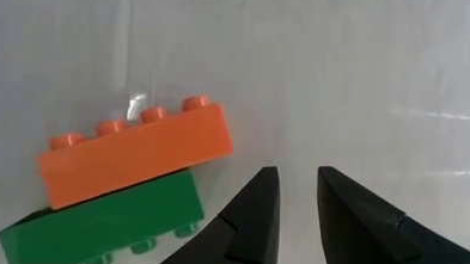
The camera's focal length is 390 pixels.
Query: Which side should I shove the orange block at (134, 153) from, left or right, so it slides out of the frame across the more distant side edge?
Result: left
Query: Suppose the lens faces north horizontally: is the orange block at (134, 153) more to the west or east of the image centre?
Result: west
